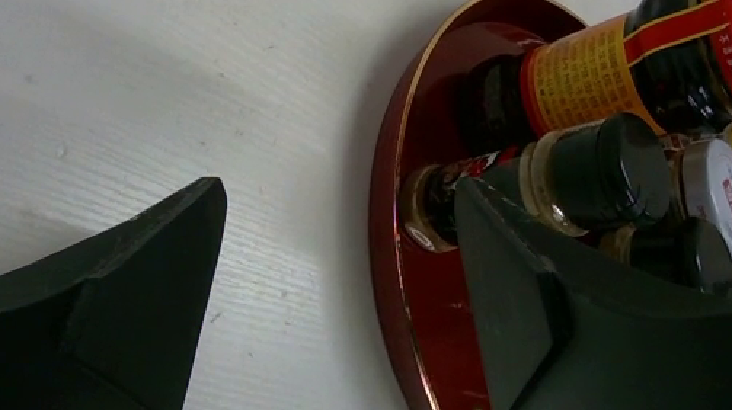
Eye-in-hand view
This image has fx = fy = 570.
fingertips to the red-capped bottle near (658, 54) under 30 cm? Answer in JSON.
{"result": true}

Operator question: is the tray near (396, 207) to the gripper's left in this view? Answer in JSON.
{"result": false}

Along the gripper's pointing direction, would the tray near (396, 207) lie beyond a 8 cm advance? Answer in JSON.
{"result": false}

